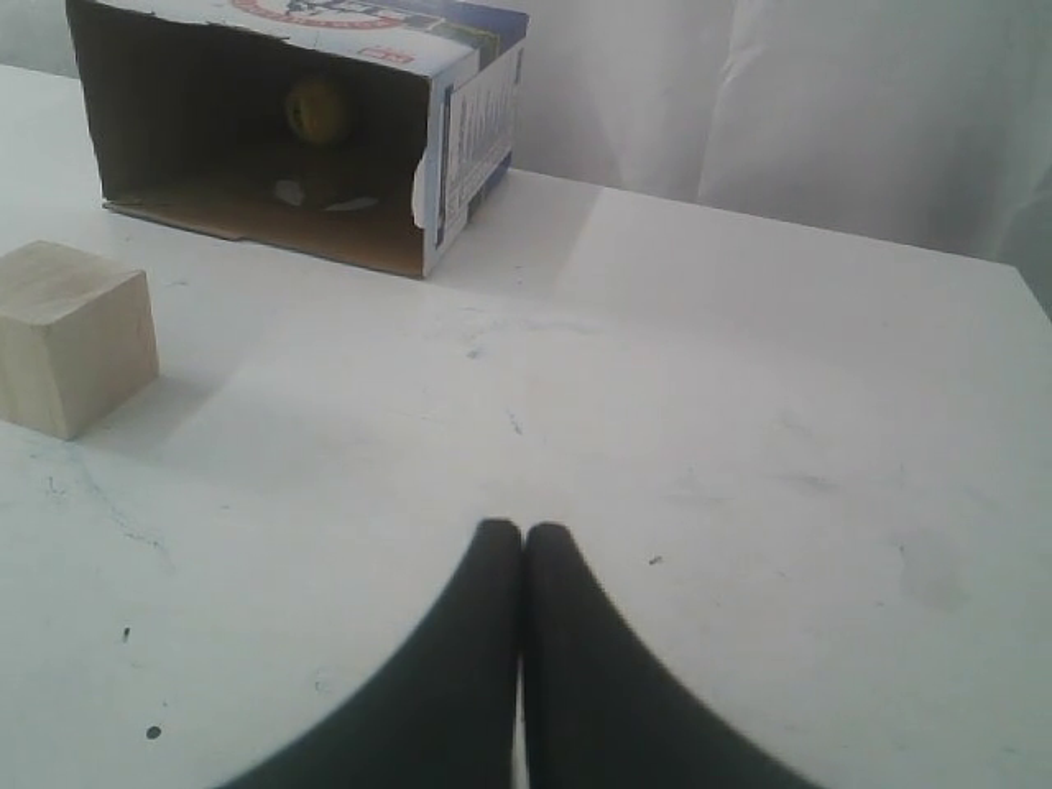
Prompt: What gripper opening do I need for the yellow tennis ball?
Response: Looks like 5.0 centimetres.

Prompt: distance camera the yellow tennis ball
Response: Close to 67.3 centimetres.

